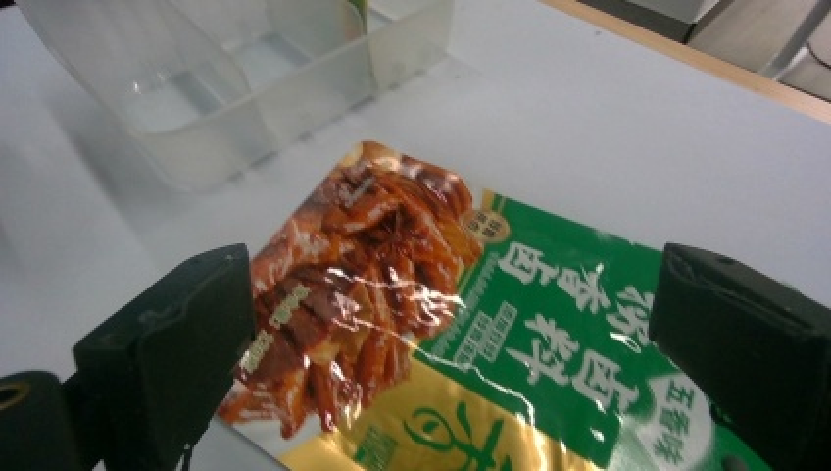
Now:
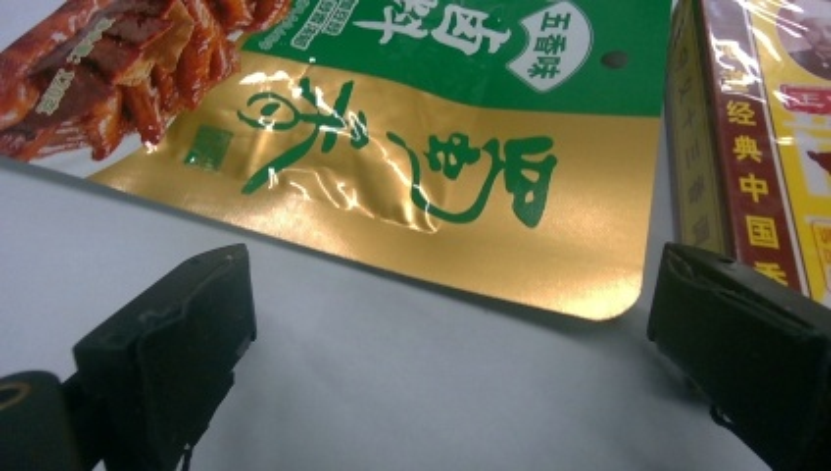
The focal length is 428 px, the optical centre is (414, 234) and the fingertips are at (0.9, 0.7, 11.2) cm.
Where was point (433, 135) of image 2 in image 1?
out of view
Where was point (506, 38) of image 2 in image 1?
[634, 397]
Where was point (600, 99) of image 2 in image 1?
out of view
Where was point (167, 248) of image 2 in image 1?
out of view
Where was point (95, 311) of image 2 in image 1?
out of view
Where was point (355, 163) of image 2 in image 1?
out of view
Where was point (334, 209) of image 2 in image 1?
out of view
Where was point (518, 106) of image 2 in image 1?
out of view
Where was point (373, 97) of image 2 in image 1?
[519, 443]
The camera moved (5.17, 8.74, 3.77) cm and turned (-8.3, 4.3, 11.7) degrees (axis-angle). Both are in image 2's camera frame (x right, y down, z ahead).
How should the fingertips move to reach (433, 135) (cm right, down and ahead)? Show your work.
Match in image 1: out of view, so can't triangulate
Depth by eye ≈ 12.6 cm
Right of the camera = (x - centre x) · depth / focal length = (433 - 414) · 12.6 / 428 = 0.6 cm
Down from the camera = (y - centre y) · depth / focal length = (135 - 234) · 12.6 / 428 = -2.9 cm
From the fingertips = (right, down, depth) - fingertips = (0.6, -2.9, 12.6) - (0.9, 0.7, 11.2) = (-0.3, -3.6, 1.4) cm
If I closed now, would that point be between the fingertips? no
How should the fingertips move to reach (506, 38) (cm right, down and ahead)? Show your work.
Match in image 1: (634, 397)
Lens distortion: small
Corrected for the turn = (634, 397) rotated by (8.3, -4.3, -11.7) degrees = (608, 285)
Disparity in y = 285 - 38 = 247 px
Pixels from centre = 285 - 234 = 51 px
Depth = (focal length · move down - pixels from centre · move ahead) / disparity = (428 · 8.74 - 51 · 3.77) / 247 = (3740.72 - 192.27) / 247 = 3548.45 / 247 = 14.4 cm
Right of the camera = (x - centre x) · depth / focal length = (506 - 414) · 14.4 / 428 = 3.1 cm
Down from the camera = (y - centre y) · depth / focal length = (38 - 234) · 14.4 / 428 = -6.6 cm
From the fingertips = (right, down, depth) - fingertips = (3.1, -6.6, 14.4) - (0.9, 0.7, 11.2) = (2.2, -7.3, 3.2) cm
If I closed now, would that point be between the fingertips? no
